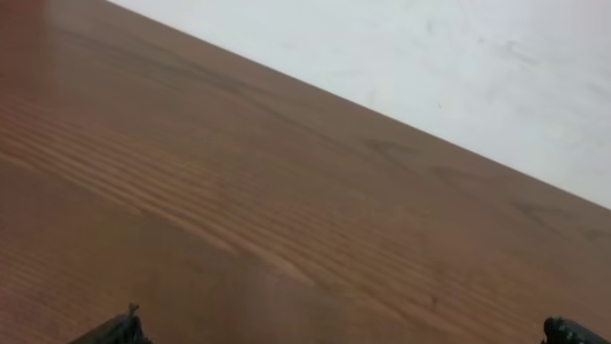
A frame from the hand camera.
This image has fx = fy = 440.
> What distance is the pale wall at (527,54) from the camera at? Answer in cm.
51.8 cm
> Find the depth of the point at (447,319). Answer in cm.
31.9 cm
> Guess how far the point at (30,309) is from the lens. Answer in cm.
24.5 cm
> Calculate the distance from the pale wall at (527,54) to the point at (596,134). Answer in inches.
5.8 in
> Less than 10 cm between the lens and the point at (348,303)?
no
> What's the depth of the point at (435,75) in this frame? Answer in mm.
564 mm
